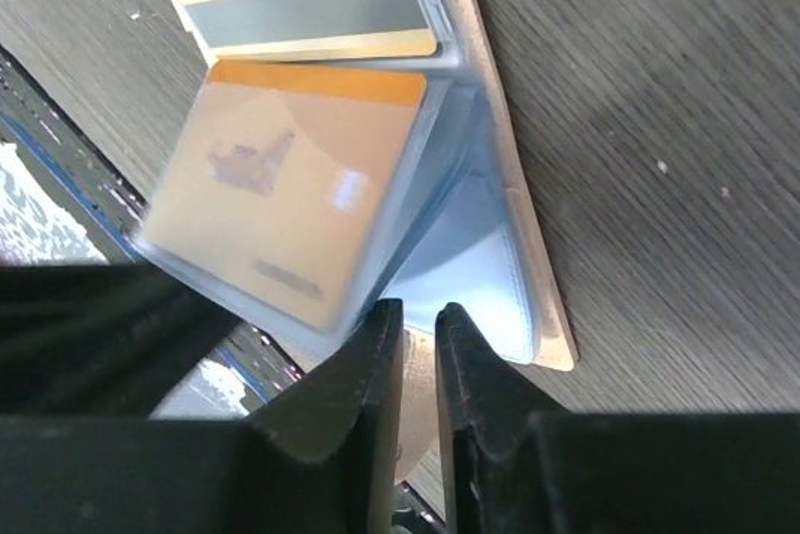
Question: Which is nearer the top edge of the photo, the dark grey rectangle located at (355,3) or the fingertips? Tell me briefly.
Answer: The dark grey rectangle located at (355,3) is nearer the top of the photo than the fingertips.

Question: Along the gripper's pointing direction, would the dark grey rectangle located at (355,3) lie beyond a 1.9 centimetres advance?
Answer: Yes

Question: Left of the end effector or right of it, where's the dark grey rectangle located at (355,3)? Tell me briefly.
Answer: Left!

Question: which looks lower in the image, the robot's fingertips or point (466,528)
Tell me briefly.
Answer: Point (466,528) is lower in the image.

